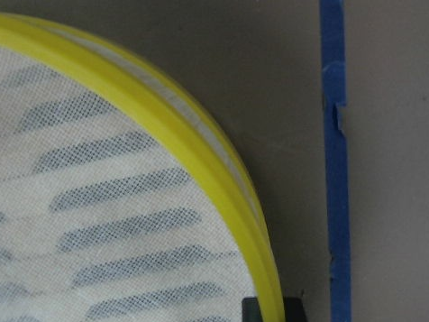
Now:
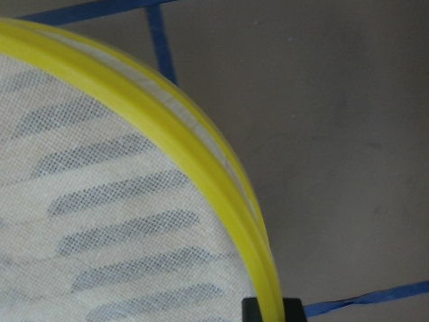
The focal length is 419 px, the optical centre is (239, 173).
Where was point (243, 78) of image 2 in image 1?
out of view
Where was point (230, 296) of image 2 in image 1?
moved
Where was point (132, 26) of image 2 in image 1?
out of view
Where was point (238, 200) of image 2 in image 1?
moved
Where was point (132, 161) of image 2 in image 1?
moved
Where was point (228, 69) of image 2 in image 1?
out of view
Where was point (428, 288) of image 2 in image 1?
out of view
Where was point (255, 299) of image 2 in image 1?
moved
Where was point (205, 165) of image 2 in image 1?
moved
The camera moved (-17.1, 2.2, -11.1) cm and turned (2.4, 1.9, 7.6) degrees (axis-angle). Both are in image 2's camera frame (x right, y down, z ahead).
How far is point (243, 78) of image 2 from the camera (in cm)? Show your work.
Same point in image 1: out of view, so can't triangulate
Depth ≈ 28.2 cm
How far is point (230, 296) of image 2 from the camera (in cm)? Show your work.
Same point in image 1: it moved, so can't triangulate
Depth ≈ 16.5 cm
